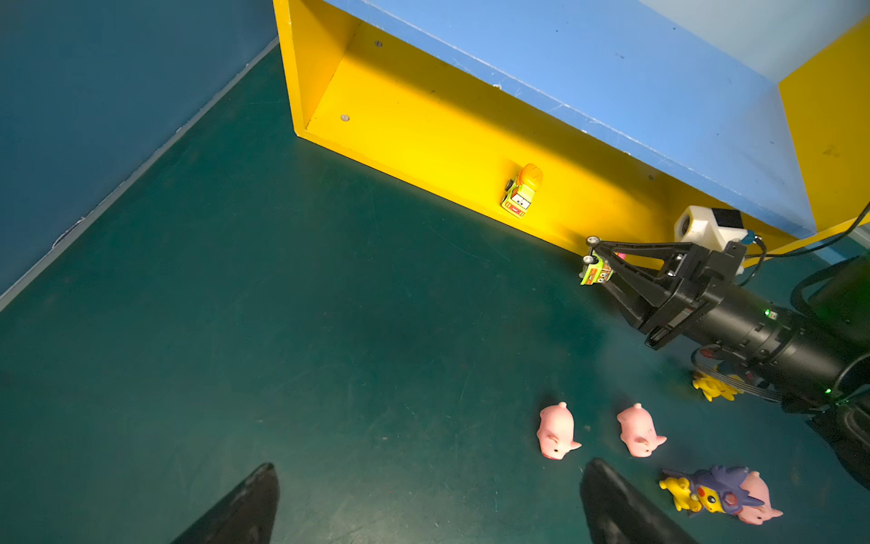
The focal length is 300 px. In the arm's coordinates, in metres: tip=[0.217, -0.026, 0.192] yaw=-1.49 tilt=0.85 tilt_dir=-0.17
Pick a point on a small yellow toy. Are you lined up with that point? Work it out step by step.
Small yellow toy: at (521, 189)
Spot straight below the gripper: (369, 433)
Offset right in the picture ≈ 0.142 m
Offset up in the picture ≈ 0.227 m
Picture right, in the arm's axes = (cos(yaw), sin(yaw)) = (cos(-1.49), sin(-1.49)) = (0.081, -0.997)
Picture up, in the arm's axes = (-sin(yaw), cos(yaw)) = (0.997, 0.081)
Move = offset right × picture right + offset up × picture up = 0.142 × (0.081, -0.997) + 0.227 × (0.997, 0.081) = (0.238, -0.123) m
Goal = tip + move = (0.217, -0.026) + (0.238, -0.123) = (0.455, -0.149) m
Length of the move = √(0.238² + (-0.123)²) = 0.268 m
Lined up (within 0.02 m)? 0.268 ≥ 0.02, so no
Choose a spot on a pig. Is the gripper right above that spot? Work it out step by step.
Pig: at (557, 420)
Spot straight below the gripper: (369, 433)
Offset right in the picture ≈ 0.170 m
Offset up in the picture ≈ 0.009 m
Picture right, in the arm's axes = (cos(yaw), sin(yaw)) = (cos(-1.49), sin(-1.49)) = (0.081, -0.997)
Picture up, in the arm's axes = (-sin(yaw), cos(yaw)) = (0.997, 0.081)
Move = offset right × picture right + offset up × picture up = 0.170 × (0.081, -0.997) + 0.009 × (0.997, 0.081) = (0.023, -0.169) m
Goal = tip + move = (0.217, -0.026) + (0.023, -0.169) = (0.240, -0.195) m
Length of the move = √(0.023² + (-0.169)²) = 0.171 m
Lined up (within 0.02 m)? 0.171 ≥ 0.02, so no
